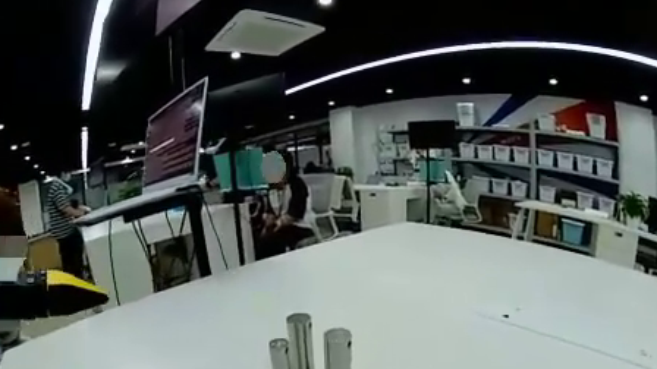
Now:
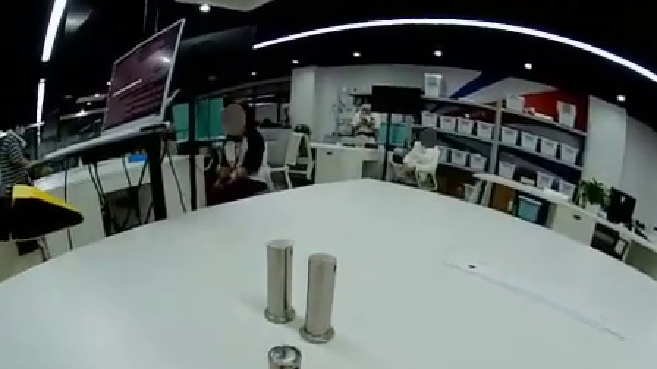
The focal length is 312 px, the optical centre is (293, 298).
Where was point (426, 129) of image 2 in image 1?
[464, 161]
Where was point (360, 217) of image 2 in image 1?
[395, 268]
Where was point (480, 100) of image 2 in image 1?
[513, 124]
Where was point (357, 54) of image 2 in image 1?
[389, 91]
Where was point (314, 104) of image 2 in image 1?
[354, 144]
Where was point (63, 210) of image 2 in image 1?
[93, 292]
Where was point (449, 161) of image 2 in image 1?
[491, 192]
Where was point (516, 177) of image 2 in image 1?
[558, 200]
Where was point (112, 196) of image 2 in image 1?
[157, 245]
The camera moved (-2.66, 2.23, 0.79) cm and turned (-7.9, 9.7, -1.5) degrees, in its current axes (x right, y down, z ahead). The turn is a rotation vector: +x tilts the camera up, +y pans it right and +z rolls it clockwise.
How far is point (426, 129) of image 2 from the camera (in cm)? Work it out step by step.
Match in image 1: (464, 161)
Lens distortion: too large to triangulate
Depth: about 415.2 cm
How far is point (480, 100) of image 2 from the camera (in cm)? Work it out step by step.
Match in image 1: (513, 124)
Lens distortion: too large to triangulate
Depth: about 365.0 cm
